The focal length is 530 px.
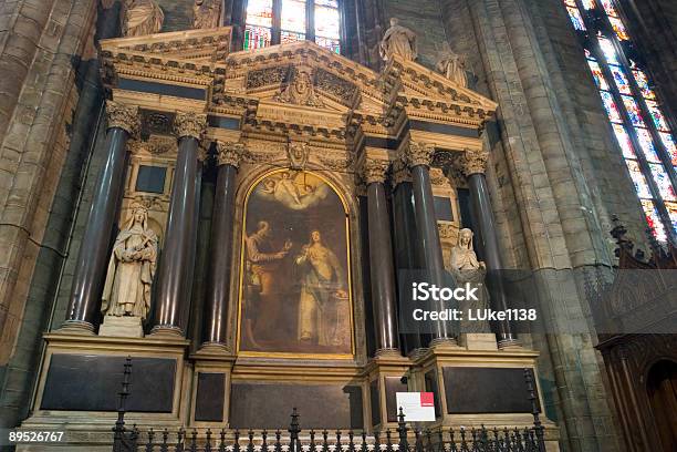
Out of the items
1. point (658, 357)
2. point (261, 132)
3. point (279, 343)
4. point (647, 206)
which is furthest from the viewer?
point (647, 206)

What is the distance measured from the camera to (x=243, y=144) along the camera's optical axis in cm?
1100

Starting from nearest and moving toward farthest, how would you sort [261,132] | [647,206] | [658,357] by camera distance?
[658,357] → [261,132] → [647,206]

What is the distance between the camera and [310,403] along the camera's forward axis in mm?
9398

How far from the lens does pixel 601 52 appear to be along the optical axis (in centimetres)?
1688

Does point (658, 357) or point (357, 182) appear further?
point (357, 182)

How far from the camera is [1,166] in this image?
8695 mm

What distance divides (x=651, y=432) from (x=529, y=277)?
11.5 ft

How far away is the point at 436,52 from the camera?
15289mm

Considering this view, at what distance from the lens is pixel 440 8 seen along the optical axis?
16.4 meters

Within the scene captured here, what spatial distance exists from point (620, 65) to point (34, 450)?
59.8ft

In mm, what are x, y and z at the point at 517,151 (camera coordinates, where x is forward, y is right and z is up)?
(11875, 3985, 1665)

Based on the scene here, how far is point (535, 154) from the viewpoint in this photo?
11.8 metres

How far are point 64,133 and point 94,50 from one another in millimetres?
2444

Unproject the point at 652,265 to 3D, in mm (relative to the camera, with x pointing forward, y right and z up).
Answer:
(8625, 5080, -636)

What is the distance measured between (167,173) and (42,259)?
2.75 metres

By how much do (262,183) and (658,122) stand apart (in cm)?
1229

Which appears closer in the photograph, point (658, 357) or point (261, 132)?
point (658, 357)

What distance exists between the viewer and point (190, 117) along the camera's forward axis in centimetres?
1002

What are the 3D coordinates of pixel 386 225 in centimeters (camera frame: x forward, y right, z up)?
(1091, 99, 1)

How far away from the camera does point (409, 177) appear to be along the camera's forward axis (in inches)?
445

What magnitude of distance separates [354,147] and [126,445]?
804cm
